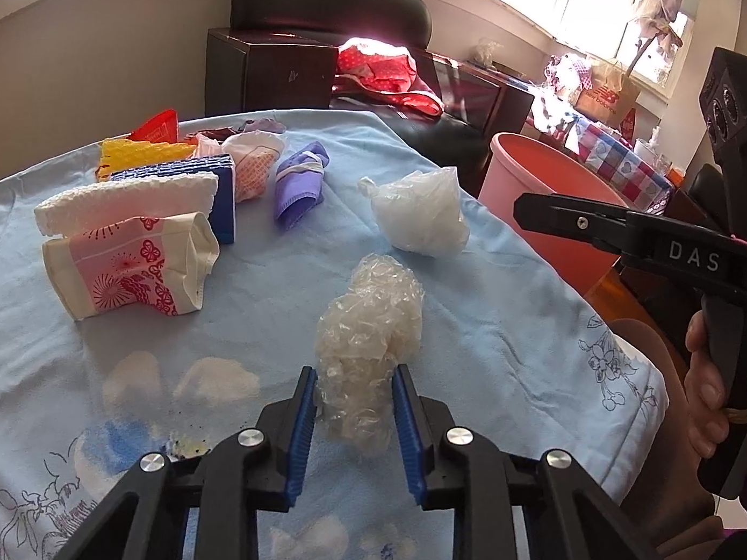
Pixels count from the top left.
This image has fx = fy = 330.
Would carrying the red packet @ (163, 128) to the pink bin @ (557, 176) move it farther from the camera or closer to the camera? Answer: Farther.
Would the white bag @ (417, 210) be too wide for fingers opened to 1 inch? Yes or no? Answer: Yes.
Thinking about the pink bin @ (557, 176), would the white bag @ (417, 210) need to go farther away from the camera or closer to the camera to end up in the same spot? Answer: Farther.
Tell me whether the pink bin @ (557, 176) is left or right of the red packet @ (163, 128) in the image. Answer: Right.
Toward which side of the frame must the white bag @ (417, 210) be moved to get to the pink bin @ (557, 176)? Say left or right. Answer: Right.
